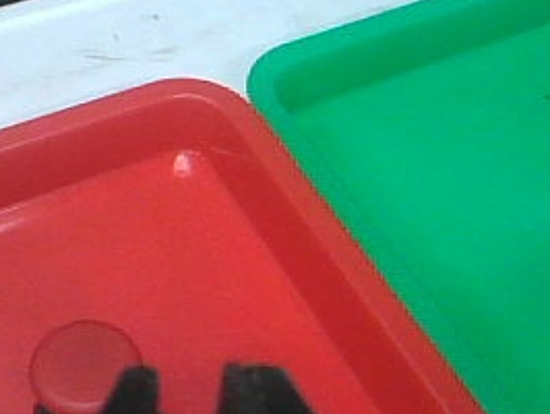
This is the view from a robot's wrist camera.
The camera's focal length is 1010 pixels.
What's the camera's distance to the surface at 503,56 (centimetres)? That's 57.9 cm.
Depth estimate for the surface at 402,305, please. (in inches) Maybe 16.7 in.
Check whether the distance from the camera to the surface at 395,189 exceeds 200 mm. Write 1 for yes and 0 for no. 1
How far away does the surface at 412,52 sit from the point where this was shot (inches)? Around 21.8 in.
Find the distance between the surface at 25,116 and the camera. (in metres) About 0.510 m from the camera.
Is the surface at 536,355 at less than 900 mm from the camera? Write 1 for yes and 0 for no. 1
